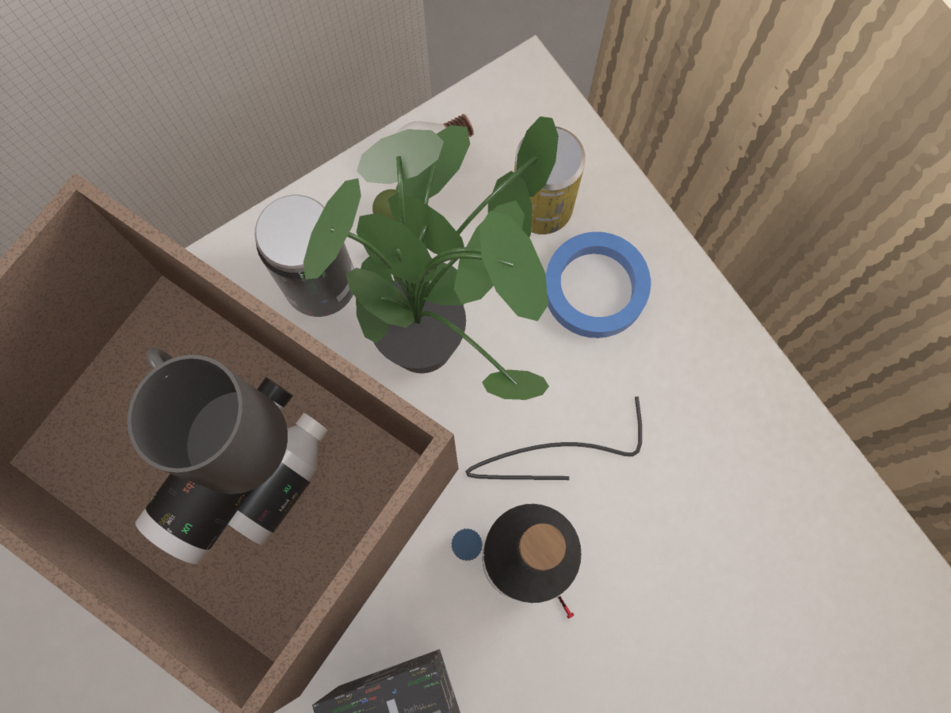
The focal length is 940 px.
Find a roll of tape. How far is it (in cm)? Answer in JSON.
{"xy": [613, 251], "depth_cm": 96.7}
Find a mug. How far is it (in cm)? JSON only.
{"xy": [202, 421], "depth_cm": 81.1}
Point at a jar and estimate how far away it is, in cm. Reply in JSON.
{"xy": [288, 252], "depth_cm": 82.8}
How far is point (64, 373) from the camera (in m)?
0.922
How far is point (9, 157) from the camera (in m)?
1.130
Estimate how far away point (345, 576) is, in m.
0.693
